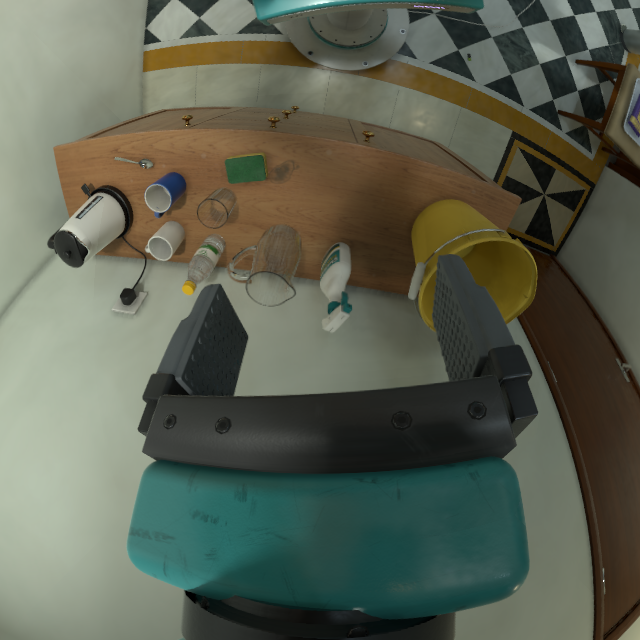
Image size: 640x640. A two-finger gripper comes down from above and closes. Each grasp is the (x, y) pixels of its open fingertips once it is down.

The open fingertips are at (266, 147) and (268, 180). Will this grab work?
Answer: No

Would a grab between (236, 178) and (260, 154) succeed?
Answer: No

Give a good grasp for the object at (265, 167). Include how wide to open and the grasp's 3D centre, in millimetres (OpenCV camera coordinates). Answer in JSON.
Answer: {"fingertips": [[243, 149], [252, 182]], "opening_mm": 88, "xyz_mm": [-172, -368, 611]}

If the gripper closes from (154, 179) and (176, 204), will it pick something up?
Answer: Yes

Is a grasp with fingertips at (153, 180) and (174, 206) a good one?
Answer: Yes

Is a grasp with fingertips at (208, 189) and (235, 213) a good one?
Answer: Yes

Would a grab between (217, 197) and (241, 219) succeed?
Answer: No

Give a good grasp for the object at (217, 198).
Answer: [[210, 189], [236, 210]]

